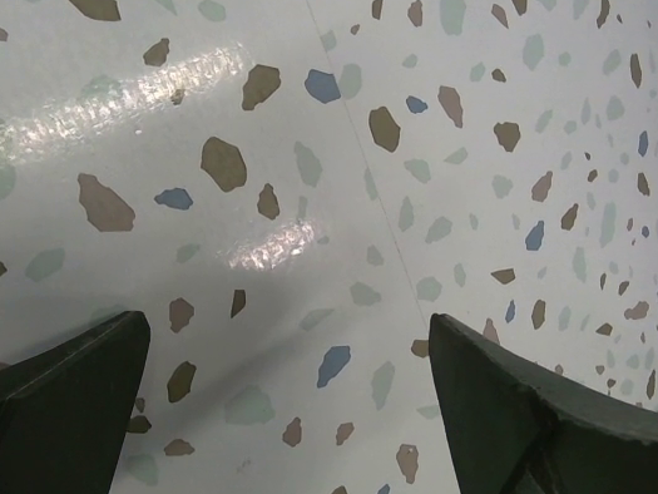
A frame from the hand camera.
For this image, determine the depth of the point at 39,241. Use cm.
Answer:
14 centimetres
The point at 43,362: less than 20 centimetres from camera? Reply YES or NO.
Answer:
YES
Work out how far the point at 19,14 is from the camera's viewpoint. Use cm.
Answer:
13 centimetres
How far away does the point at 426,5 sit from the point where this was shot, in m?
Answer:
0.21 metres
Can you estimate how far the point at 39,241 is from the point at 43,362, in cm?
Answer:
5 centimetres
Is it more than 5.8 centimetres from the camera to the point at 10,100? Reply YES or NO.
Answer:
YES
